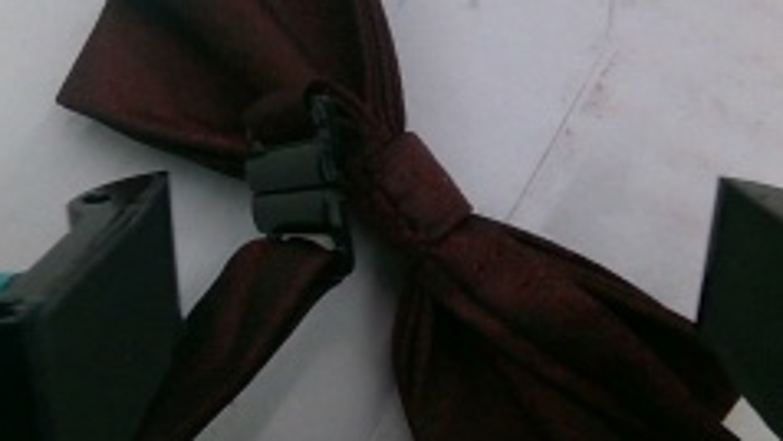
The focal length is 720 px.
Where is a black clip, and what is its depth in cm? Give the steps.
Pixel: (294, 172)
Edges: (253, 192), (338, 183)
Apparent size = √((338 - 253)² + (192 - 183)²) = 85 px
Real size ≈ 1.1 cm
Depth = focal length · real size / apparent size = 720 · 1.1 / 85 = 9.3 cm
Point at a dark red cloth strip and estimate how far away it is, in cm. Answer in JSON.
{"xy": [570, 396], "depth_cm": 9.3}
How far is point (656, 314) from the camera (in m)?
0.097
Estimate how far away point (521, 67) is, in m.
0.130
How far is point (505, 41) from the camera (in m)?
0.131
